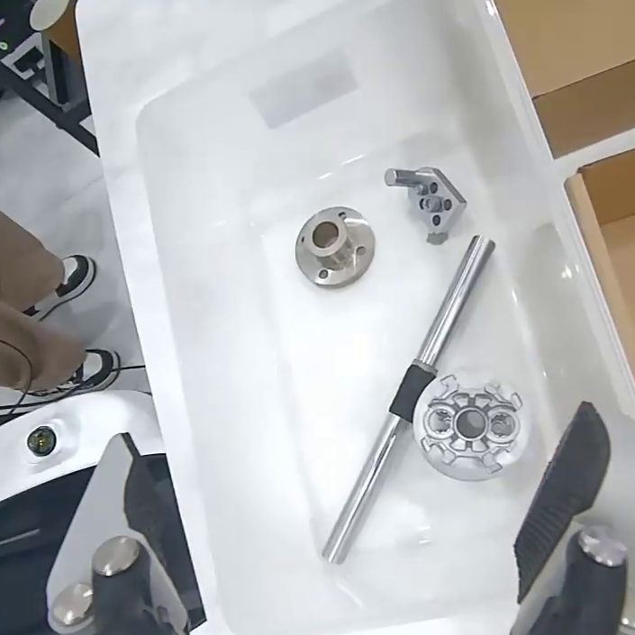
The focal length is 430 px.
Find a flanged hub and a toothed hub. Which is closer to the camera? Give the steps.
Flanged hub: pixel (326, 249), depth ≈ 29.5 cm
Toothed hub: pixel (472, 425), depth ≈ 22.5 cm
Depths: 22.5 < 29.5
Answer: toothed hub
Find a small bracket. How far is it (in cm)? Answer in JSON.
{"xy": [433, 203], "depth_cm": 27.8}
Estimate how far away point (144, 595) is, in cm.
7.4
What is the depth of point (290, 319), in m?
0.308
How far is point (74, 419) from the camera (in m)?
0.684
